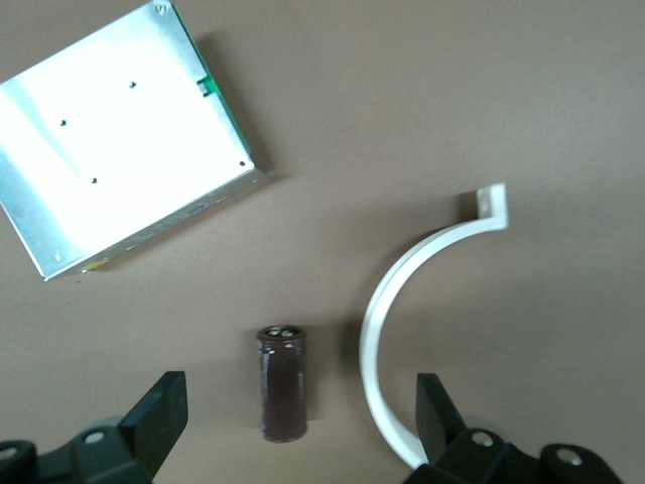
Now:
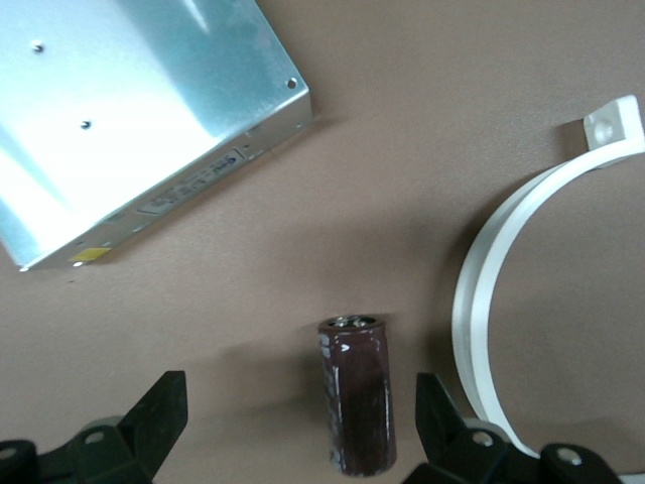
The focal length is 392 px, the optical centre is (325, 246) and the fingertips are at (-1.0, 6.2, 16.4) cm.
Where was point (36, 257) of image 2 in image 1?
[55, 272]
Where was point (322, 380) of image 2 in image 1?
[258, 370]
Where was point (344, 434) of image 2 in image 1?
[268, 412]
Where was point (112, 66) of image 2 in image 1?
[116, 139]
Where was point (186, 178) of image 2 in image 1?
[166, 220]
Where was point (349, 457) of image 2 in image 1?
[271, 428]
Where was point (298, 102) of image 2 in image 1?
[248, 174]
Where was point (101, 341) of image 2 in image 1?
[99, 328]
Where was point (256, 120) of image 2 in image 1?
[216, 187]
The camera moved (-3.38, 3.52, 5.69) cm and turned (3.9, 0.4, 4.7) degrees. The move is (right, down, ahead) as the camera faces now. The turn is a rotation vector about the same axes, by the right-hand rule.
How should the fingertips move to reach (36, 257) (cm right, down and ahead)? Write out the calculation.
Same point in image 1: (55, 272)
Lens distortion: small
Without the rotation = (55, 272) rotated by (-3.9, -0.4, -4.7) degrees = (53, 322)
Shift in y = 322 − 257 = 65 px
Pixels from centre = 322 − 246 = 76 px
Depth = (focal length × move down − pixels from centre × move ahead) ÷ shift = (392 × 3.52 − 76 × 5.69) ÷ 65 = (1379.84 − 432.44) ÷ 65 = 947.4 ÷ 65 = 14.6 cm
Right of the camera = (x − centre x) × depth ÷ focal length = (36 − 325) × 14.6 ÷ 392 = -10.8 cm
Down from the camera = (y − centre y) × depth ÷ focal length = (257 − 246) × 14.6 ÷ 392 = 0.4 cm
Offset = (right, down, depth) − fingertips = (-10.8, 0.4, 14.6) − (-1.0, 6.2, 16.4) = (-9.8, -5.8, -1.8) cm
Would the fingertips close on that exact spot? no
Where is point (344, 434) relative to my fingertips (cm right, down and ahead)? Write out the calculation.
Same point in image 1: (268, 412)
Lens distortion: small
Without the rotation = (268, 412) rotated by (-3.9, -0.4, -4.7) degrees = (279, 449)
Shift in x = 279 − 344 = -65 px
Pixels from centre = 279 − 325 = -46 px
Depth = (focal length × move right − pixels from centre × move ahead) ÷ shift = (392 × (-3.38) − (-46) × 5.69) ÷ (-65) = (-1324.96 − (-261.74)) ÷ (-65) = -1063.22 ÷ (-65) = 16.4 cm
Right of the camera = (x − centre x) × depth ÷ focal length = (344 − 325) × 16.4 ÷ 392 = 0.8 cm
Down from the camera = (y − centre y) × depth ÷ focal length = (434 − 246) × 16.4 ÷ 392 = 7.9 cm
Offset = (right, down, depth) − fingertips = (0.8, 7.9, 16.4) − (-1.0, 6.2, 16.4) = (1.8, 1.7, 0.0) cm
Would the fingertips close on that exact spot? maybe
